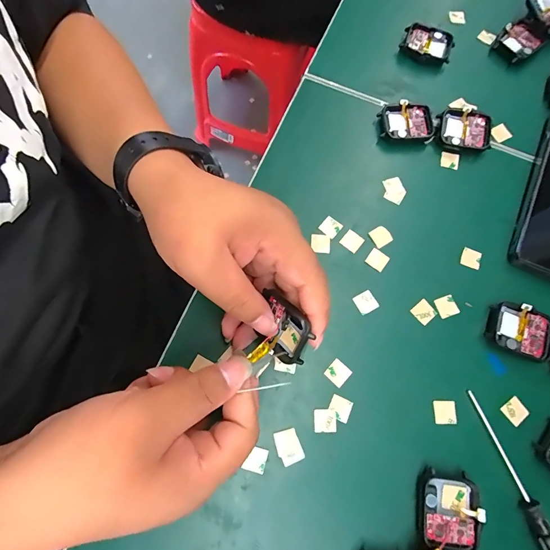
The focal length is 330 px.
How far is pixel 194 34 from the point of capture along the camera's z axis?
0.784m

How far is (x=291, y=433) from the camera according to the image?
233mm

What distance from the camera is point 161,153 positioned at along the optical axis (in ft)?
0.713

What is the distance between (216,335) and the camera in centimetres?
28.2

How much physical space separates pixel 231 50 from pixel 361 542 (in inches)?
35.01

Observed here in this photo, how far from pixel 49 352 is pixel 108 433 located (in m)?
0.143

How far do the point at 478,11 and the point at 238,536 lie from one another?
0.517 meters

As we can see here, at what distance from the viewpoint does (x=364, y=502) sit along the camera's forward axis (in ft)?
0.737

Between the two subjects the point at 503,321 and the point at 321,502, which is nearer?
the point at 321,502

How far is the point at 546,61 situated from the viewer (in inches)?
12.73

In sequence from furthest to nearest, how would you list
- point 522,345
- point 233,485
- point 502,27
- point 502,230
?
1. point 502,27
2. point 502,230
3. point 522,345
4. point 233,485

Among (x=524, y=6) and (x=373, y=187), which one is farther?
(x=524, y=6)

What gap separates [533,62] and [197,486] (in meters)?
0.451

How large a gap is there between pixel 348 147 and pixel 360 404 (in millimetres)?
216

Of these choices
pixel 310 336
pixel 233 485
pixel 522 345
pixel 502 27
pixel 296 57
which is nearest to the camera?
pixel 310 336

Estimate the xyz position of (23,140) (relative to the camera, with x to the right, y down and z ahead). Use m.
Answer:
(-0.160, -0.086, 0.213)

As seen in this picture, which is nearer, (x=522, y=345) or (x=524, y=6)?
(x=522, y=345)

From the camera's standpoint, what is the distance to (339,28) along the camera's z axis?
1.806 ft

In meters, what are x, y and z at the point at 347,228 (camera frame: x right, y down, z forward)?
(0.060, -0.039, 0.276)

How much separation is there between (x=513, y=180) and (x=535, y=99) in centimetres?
9.4

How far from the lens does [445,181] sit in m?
0.291

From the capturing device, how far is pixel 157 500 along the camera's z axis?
0.154 m

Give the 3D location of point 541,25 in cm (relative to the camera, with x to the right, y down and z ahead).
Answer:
(25.8, -24.2, 32.4)
